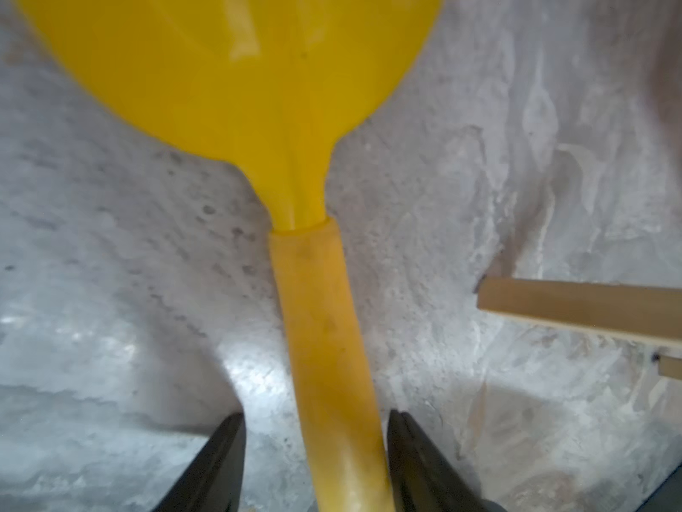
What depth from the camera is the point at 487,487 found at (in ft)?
0.589

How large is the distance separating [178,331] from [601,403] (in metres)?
0.248

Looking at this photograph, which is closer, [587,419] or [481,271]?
[481,271]

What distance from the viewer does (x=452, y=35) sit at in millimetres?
72

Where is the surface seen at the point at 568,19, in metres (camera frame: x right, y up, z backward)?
(0.060, 0.059, -0.083)

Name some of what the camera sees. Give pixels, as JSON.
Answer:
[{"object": "shovel", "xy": [313, 310]}]

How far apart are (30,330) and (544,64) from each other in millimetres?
143

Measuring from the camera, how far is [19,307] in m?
0.055

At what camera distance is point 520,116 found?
8.8 centimetres

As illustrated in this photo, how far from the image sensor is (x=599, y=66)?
0.304ft

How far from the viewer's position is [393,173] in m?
0.078

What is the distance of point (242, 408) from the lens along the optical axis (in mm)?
86

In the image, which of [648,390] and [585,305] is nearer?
[585,305]

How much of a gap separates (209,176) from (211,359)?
0.153ft

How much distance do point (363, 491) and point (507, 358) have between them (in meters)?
0.089

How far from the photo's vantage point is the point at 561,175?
0.339ft

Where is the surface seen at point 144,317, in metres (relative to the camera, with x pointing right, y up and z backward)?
(-0.048, -0.014, -0.065)

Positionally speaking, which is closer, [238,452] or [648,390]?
[238,452]
